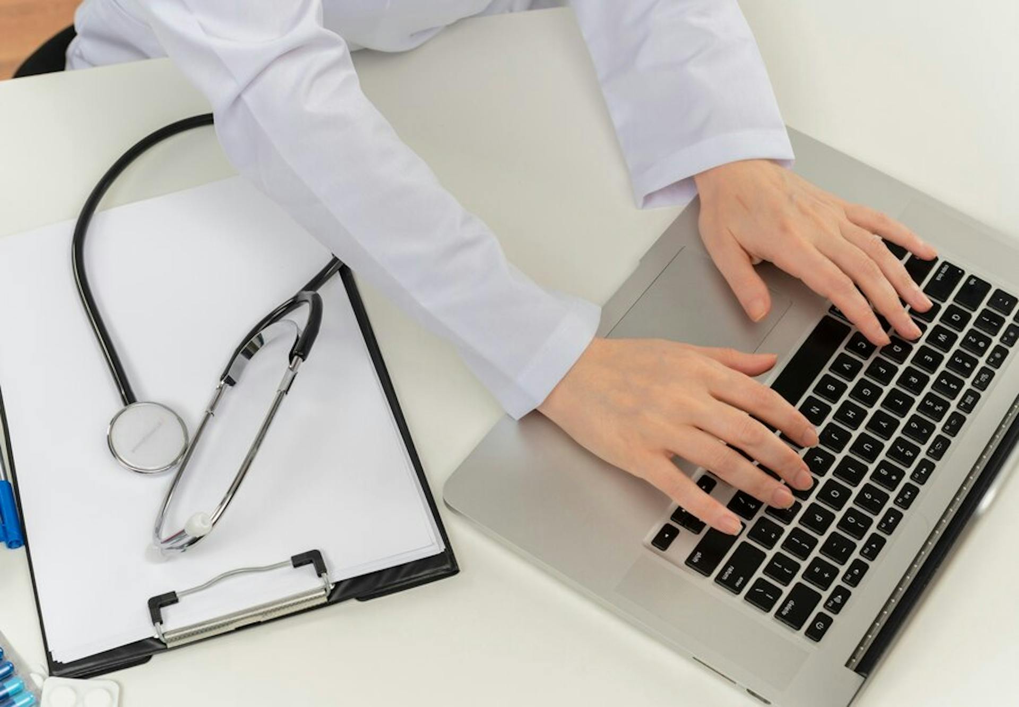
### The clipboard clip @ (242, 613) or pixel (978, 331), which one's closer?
clipboard clip @ (242, 613)

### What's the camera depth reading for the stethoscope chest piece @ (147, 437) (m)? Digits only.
0.957

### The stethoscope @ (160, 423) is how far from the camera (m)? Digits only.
0.963

